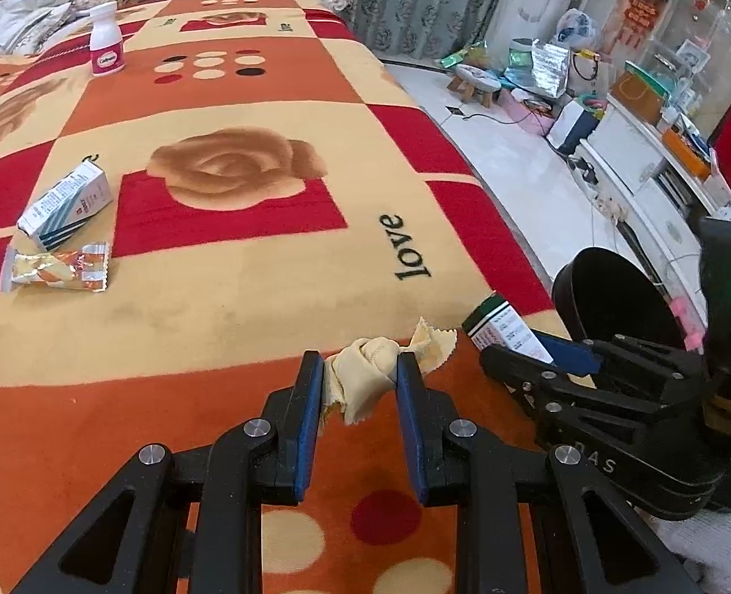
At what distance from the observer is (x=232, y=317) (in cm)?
17.4

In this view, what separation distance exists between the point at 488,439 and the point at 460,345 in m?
0.126

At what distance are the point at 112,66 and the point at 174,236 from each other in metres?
0.351

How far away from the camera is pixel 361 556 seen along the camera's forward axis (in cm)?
12.4

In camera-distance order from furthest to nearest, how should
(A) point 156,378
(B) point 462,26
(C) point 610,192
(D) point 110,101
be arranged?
(B) point 462,26 > (C) point 610,192 > (D) point 110,101 > (A) point 156,378

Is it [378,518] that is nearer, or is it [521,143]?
[378,518]

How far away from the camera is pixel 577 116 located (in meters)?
1.375

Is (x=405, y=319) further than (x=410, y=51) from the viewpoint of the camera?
No

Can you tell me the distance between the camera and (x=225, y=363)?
0.160 metres

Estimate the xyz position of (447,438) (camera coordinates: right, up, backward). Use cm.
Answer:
(1.9, -3.2, -7.4)

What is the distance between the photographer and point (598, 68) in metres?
1.267

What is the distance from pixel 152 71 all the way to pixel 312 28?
30.7cm

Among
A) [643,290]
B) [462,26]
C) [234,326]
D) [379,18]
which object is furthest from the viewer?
[462,26]

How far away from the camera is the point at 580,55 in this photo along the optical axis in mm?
1288

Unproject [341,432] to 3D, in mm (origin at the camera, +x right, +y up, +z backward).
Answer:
(-11, -63, -155)

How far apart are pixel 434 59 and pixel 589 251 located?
221.3 centimetres

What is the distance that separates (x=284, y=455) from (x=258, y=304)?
122 mm

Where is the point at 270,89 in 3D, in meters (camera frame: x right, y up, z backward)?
(-0.100, 0.218, -0.313)

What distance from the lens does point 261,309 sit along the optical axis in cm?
18.0

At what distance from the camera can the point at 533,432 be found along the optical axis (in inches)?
6.83

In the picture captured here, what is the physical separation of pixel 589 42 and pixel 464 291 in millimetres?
2131

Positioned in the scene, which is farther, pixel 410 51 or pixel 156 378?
pixel 410 51

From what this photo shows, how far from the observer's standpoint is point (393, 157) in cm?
28.2
